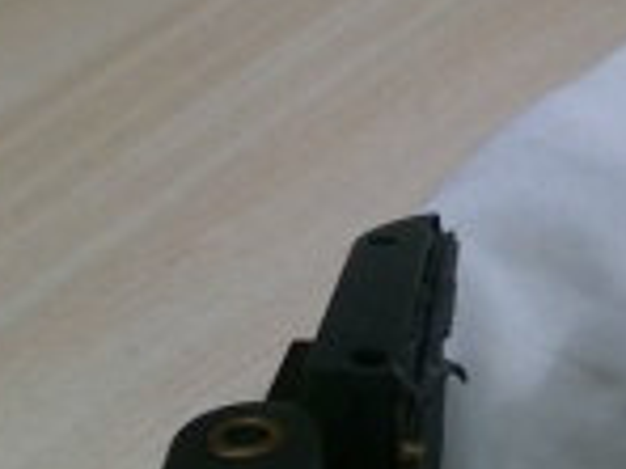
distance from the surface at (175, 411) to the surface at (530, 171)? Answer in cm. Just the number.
6.3
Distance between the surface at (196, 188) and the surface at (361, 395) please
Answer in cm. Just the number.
9.4
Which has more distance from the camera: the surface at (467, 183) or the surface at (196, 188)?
surface at (196, 188)
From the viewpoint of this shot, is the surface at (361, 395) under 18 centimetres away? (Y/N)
Y
